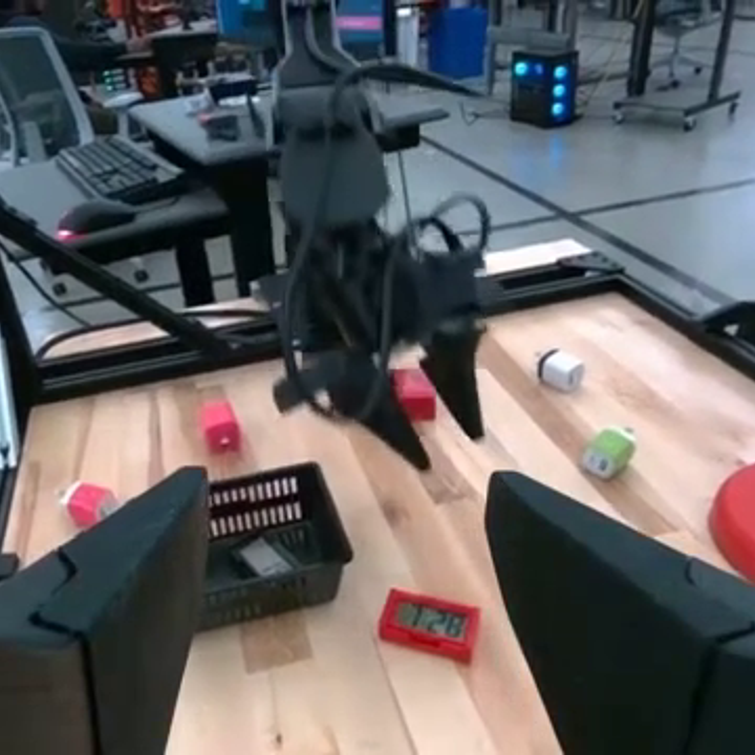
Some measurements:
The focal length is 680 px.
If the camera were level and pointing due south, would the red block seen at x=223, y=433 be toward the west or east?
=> east
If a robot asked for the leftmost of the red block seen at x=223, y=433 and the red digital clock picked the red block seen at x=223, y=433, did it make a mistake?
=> no
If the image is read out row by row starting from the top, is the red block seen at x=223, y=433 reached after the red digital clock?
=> no
